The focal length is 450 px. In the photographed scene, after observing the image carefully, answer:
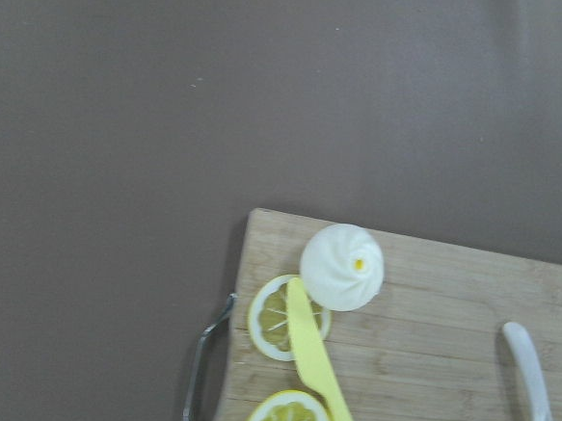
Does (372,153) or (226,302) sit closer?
(226,302)

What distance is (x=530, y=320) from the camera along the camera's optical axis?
358mm

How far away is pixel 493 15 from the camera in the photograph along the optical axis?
0.421 m

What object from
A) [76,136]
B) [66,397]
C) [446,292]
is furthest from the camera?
[446,292]

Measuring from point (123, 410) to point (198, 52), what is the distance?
257 millimetres

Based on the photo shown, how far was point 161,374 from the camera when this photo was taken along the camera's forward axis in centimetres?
29.6

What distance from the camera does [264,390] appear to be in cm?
29.5

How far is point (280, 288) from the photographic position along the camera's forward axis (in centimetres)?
30.5

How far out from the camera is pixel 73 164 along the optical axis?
306mm

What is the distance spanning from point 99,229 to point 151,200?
0.039 m

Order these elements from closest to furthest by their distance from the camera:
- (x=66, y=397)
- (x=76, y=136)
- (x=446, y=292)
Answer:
(x=66, y=397), (x=76, y=136), (x=446, y=292)

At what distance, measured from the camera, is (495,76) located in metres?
0.408

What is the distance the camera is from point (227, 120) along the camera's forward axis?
338 mm

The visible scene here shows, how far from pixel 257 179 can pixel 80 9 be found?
0.578ft

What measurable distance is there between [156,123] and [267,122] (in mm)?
82

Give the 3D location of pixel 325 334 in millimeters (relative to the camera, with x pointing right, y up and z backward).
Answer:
(30, -86, -307)

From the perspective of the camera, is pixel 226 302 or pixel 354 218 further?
pixel 354 218

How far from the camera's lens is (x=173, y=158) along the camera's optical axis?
1.059 feet

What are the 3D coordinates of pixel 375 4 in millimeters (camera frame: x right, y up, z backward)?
(82, 179, -390)

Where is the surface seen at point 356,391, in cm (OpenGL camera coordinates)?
(5.3, -12.7, -31.2)

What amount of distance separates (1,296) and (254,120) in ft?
0.676

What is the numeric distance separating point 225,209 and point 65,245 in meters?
0.108

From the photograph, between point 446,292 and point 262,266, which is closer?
point 262,266
